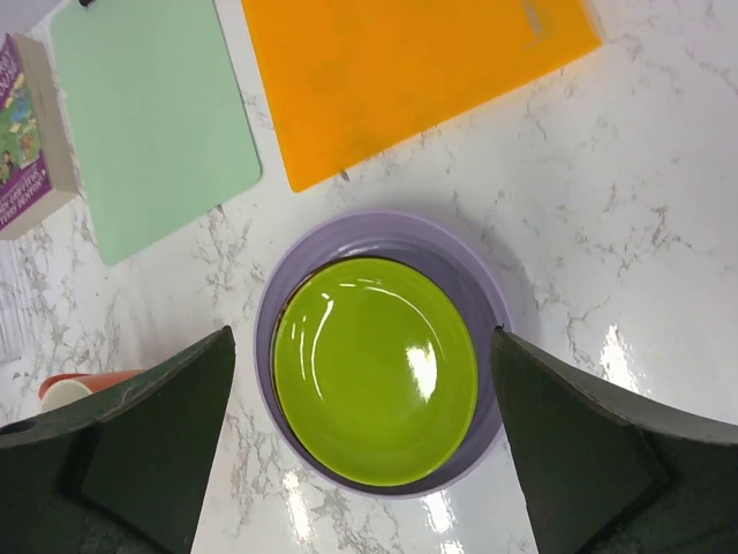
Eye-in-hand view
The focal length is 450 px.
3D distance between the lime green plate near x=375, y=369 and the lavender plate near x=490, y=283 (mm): 104
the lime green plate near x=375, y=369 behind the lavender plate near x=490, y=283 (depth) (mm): 44
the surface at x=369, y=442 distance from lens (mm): 317
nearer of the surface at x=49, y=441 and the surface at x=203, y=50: surface at x=49, y=441
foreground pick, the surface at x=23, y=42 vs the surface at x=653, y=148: surface at x=653, y=148
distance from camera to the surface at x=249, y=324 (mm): 390
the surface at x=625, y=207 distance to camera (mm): 273
